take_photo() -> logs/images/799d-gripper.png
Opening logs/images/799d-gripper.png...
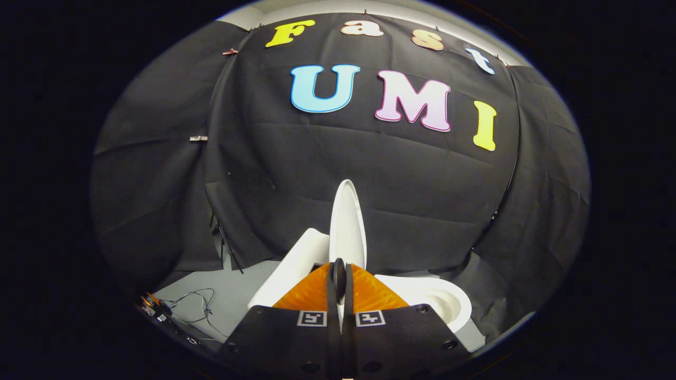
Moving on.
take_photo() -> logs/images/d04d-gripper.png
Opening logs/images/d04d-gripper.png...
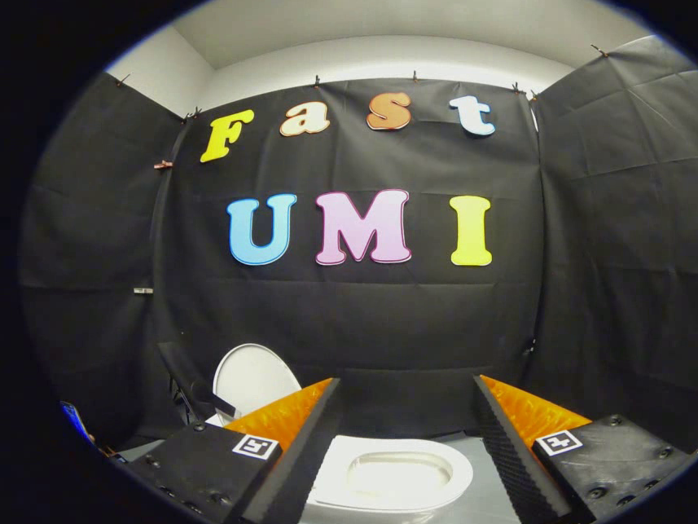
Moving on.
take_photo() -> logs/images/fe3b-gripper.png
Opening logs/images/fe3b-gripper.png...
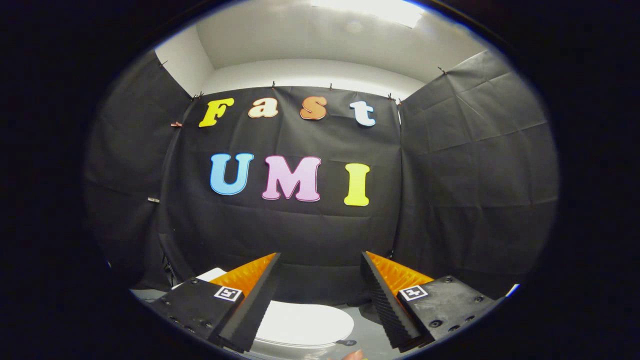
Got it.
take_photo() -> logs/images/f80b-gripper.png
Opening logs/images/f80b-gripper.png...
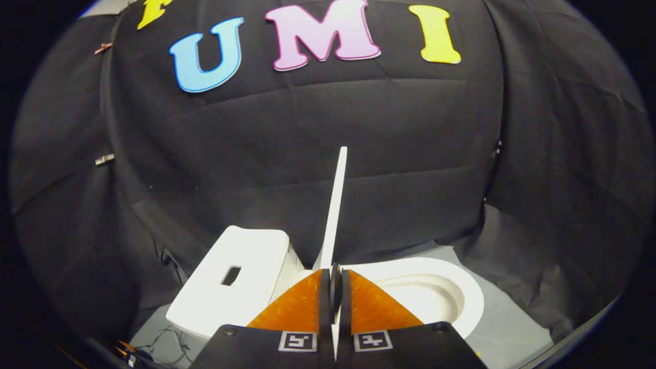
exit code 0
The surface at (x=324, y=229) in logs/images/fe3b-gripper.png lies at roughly 97.2 cm from the camera.
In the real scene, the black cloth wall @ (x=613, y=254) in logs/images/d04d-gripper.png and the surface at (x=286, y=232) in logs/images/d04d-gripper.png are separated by 121.2 cm, point to point.
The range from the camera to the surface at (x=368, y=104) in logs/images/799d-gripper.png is 68.0 cm.
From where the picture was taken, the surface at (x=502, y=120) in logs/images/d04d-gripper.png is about 89.6 cm away.
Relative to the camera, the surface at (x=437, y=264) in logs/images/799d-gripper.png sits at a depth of 95.3 cm.
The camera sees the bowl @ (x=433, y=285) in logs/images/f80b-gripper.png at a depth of 54.6 cm.
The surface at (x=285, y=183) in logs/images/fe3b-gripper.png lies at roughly 99.8 cm from the camera.
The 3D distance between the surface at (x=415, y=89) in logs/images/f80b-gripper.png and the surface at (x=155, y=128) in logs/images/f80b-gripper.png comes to 111.4 cm.
